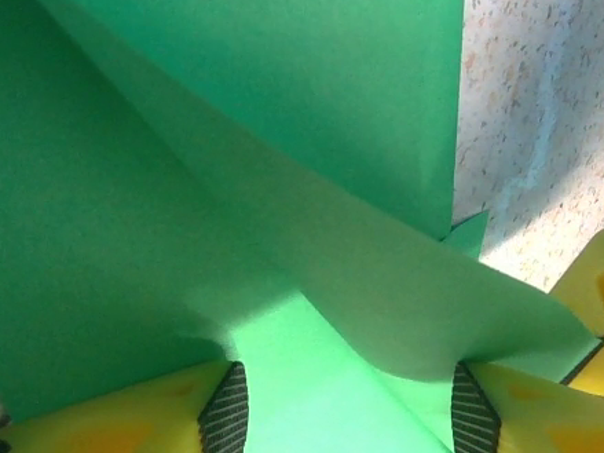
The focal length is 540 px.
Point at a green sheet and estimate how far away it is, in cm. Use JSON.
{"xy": [110, 238], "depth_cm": 6.9}
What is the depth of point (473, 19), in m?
0.11
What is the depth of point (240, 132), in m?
0.07
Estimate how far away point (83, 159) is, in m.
0.06
